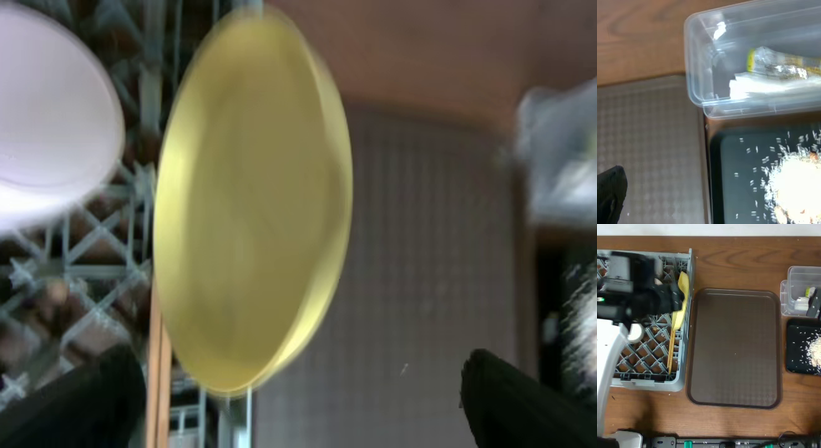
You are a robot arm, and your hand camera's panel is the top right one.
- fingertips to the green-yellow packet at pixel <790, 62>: 26.9 cm
